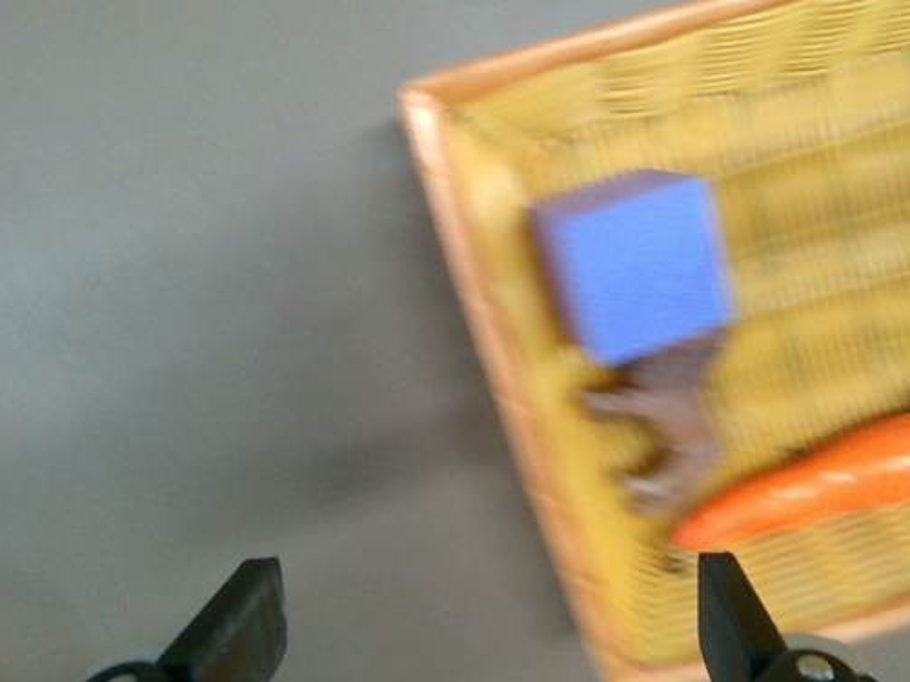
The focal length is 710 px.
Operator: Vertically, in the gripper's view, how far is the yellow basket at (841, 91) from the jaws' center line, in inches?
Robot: up 5.6 inches
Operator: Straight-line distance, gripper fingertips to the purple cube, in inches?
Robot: approx. 5.8 inches
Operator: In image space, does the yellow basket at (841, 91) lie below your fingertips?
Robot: no
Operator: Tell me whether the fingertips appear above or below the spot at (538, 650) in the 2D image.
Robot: above
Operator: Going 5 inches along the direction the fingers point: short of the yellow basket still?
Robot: yes
